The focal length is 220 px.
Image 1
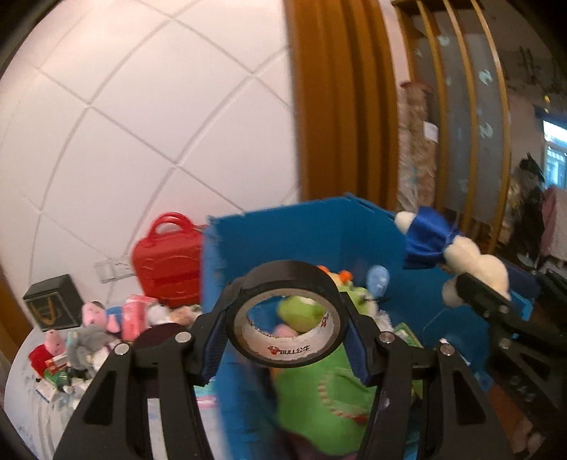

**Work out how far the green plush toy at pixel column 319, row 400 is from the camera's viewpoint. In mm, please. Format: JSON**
{"result_mm": 240}

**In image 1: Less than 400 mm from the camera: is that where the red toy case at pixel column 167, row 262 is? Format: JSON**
{"result": false}

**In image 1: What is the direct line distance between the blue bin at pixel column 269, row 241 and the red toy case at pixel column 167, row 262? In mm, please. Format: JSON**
{"result_mm": 298}

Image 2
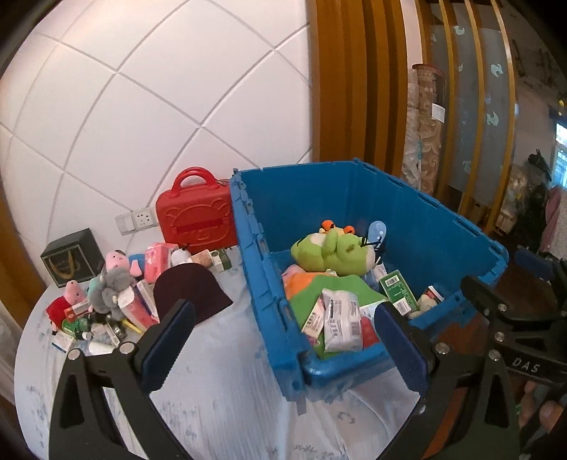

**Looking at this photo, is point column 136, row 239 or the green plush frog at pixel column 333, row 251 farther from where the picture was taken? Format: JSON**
{"result": "point column 136, row 239"}

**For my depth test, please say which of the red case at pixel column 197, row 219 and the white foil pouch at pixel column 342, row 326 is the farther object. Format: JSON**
{"result": "red case"}

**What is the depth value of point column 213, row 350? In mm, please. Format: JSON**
{"result_mm": 436}

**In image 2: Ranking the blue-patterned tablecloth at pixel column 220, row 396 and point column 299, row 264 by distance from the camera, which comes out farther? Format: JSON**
{"result": "point column 299, row 264"}

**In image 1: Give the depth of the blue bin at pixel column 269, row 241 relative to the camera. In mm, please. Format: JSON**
{"result_mm": 575}

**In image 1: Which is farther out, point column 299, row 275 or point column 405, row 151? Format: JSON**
{"result": "point column 405, row 151"}

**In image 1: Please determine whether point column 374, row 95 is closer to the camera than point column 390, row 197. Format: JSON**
{"result": true}

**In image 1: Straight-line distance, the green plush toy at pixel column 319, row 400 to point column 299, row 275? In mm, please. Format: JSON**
{"result_mm": 262}

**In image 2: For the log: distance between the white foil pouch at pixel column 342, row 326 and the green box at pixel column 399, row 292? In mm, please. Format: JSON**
{"result_mm": 177}

